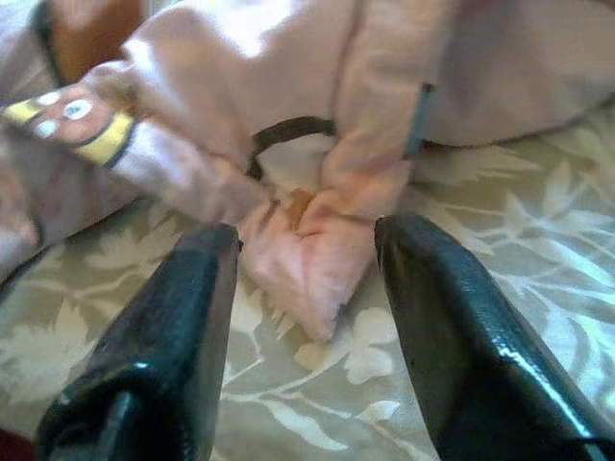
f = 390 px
Question: Nearer to camera: point [15, 194], or point [479, 291]?
Answer: Point [479, 291].

Question: In this image, is point [112, 68] over 400 millimetres away from the camera?
Answer: No.

Question: What depth would a depth sensor at the camera report for point [518, 209], in mm? A rough figure will do. Write numbers in words.
Answer: Two hundred thirteen millimetres.

